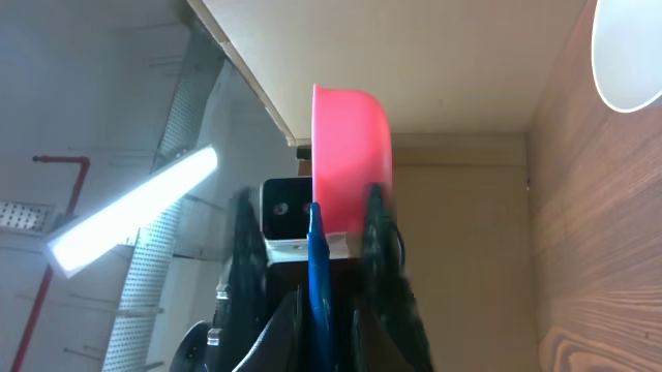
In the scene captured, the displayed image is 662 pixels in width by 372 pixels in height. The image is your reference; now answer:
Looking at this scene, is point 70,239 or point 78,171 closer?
point 70,239

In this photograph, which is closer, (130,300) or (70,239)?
(70,239)

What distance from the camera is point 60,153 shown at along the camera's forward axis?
2089 millimetres

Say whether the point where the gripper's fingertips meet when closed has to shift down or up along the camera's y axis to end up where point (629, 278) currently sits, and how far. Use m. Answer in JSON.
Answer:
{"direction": "down", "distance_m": 0.090}

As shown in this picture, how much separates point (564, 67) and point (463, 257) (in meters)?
0.53

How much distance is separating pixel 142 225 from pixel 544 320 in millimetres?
1900

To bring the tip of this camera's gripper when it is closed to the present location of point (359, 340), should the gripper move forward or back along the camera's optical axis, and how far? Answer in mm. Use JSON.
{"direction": "back", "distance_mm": 29}

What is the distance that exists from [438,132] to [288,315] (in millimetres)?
1084

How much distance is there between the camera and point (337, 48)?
0.80m

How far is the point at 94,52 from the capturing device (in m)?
2.25

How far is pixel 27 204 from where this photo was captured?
200.8 cm

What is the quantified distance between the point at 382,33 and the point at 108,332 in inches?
86.05

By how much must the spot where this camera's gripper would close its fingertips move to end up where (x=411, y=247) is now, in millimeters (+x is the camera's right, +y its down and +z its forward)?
(250, 150, 905)

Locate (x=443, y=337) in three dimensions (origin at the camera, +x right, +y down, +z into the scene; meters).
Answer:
(0.310, 0.407, 0.892)

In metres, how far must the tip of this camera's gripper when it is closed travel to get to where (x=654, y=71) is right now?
0.37

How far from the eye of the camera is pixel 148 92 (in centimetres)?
223.7

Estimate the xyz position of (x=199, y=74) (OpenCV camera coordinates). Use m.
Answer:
(-0.928, -0.800, 2.413)

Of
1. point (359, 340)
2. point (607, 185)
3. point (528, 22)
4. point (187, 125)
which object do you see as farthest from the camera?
point (187, 125)

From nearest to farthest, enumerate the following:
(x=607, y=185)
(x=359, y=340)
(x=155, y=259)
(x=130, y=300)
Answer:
(x=359, y=340), (x=607, y=185), (x=130, y=300), (x=155, y=259)

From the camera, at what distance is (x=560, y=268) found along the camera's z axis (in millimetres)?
696

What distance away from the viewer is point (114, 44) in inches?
90.45

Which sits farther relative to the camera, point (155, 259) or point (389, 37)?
point (155, 259)

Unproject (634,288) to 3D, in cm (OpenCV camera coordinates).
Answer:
(40.0, 13.5, 43.3)

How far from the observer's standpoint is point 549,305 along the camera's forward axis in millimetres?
750

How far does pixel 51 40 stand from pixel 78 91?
35.7 centimetres

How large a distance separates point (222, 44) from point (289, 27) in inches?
7.79

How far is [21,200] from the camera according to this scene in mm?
2012
